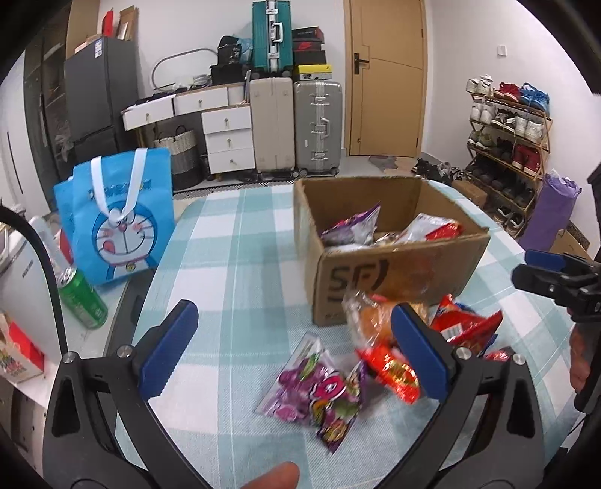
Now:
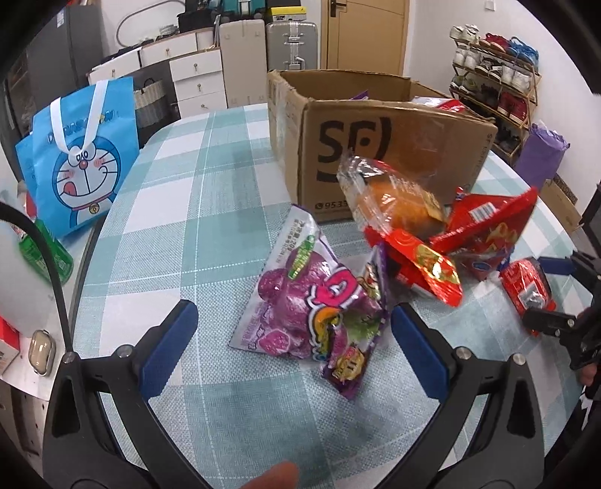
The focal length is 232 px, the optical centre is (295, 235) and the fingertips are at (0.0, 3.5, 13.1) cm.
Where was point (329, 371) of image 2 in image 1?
[321, 434]
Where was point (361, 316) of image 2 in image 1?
[345, 402]
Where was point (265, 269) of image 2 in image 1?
[284, 369]
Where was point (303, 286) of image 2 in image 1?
[309, 383]
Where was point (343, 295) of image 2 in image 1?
[333, 392]
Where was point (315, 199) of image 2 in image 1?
[326, 312]
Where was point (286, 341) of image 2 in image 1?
[294, 413]
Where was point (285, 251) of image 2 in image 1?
[299, 359]
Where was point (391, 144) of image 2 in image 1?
[388, 275]
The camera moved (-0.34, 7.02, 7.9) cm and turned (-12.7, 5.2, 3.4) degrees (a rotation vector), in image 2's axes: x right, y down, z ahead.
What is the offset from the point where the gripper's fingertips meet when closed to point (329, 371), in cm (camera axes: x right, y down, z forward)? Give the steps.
In image 1: (321, 434)
Lens distortion: too large to triangulate
Depth ≈ 15.0 cm
Right of the camera ≈ 2.6 cm
Down from the camera ≈ 10.1 cm
From the fingertips = (right, down, depth) − fingertips = (2.6, 10.1, 15.0) − (0.0, 3.5, 13.1) = (2.6, 6.6, 1.9) cm
If I closed now, would that point be between the fingertips? no
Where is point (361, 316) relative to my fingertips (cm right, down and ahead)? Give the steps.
In image 1: (345, 402)
Lens distortion: too large to triangulate
Depth ≈ 15.0 cm
Right of the camera ≈ 4.6 cm
Down from the camera ≈ 5.6 cm
From the fingertips = (right, down, depth) − fingertips = (4.6, 5.6, 15.0) − (0.0, 3.5, 13.1) = (4.6, 2.1, 1.9) cm
If I closed now, would that point be between the fingertips? no
